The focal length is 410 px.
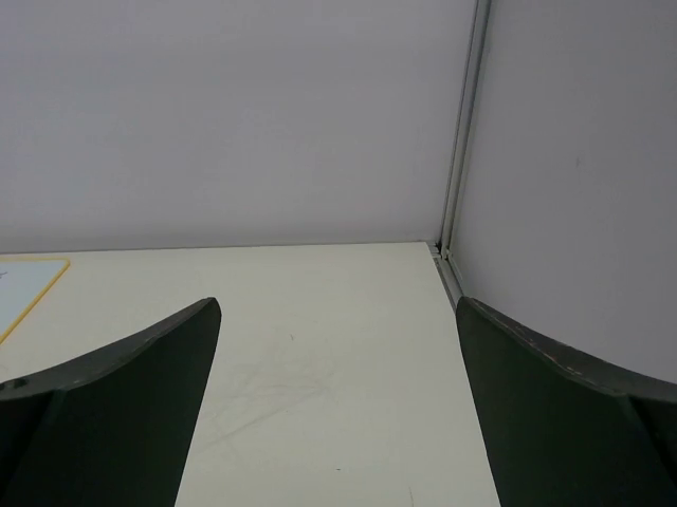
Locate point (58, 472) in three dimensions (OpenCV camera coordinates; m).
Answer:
(-0.046, 0.035, 0.067)

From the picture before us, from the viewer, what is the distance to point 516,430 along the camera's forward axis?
100 millimetres

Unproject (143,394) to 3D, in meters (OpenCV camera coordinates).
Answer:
(-0.045, 0.031, 0.093)

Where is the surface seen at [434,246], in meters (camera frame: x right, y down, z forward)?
(0.222, -0.032, 0.959)

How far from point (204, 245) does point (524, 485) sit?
924 millimetres

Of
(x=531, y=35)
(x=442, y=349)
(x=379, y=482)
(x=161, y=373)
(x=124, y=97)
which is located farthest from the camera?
(x=124, y=97)

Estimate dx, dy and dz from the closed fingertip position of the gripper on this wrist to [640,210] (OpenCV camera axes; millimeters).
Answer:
(289, -65, 237)

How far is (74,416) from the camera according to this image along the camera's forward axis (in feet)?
0.228

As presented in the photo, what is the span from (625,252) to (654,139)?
0.361ft

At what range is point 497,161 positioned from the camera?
68.5 cm

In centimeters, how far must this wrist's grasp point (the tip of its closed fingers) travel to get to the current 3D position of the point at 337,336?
56.8

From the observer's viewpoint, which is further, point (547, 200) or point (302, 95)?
point (302, 95)

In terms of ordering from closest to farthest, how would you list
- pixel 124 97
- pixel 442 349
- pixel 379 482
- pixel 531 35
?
pixel 379 482
pixel 531 35
pixel 442 349
pixel 124 97

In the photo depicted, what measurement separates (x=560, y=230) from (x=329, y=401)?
0.391 m

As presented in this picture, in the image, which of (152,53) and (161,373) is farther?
(152,53)

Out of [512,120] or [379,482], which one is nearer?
[379,482]

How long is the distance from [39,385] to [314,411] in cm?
54.5

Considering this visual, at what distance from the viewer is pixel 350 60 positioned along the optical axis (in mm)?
736

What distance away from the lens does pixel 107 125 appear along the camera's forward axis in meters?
0.790

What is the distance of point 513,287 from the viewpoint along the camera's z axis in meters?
0.638

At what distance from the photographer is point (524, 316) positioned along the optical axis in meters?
0.610

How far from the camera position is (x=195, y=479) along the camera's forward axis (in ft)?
1.636

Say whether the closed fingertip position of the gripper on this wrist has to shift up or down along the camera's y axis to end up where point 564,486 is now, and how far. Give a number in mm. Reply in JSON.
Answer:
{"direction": "down", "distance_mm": 26}

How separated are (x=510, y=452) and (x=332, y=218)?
82.5 cm

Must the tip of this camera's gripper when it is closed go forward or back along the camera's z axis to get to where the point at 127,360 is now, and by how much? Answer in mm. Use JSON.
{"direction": "back", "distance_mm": 62}

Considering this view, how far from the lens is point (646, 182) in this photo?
1.240 ft

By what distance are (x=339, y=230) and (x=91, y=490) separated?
863 mm
